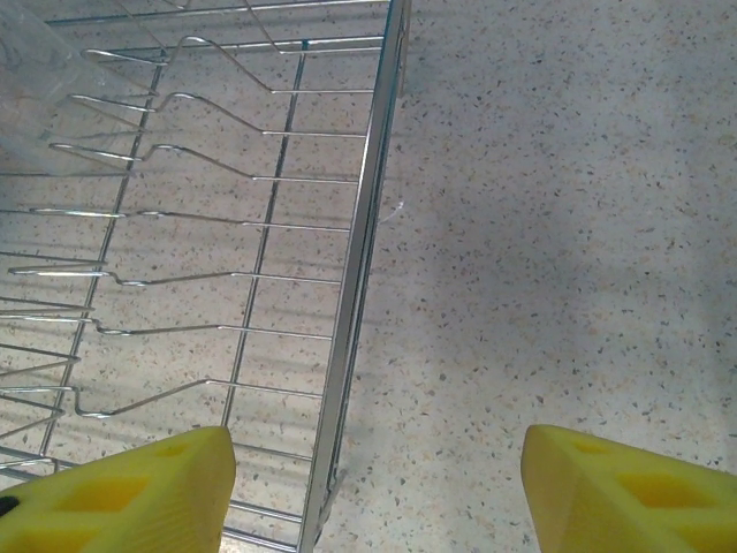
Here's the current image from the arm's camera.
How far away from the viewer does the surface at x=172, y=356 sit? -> 28.3 cm
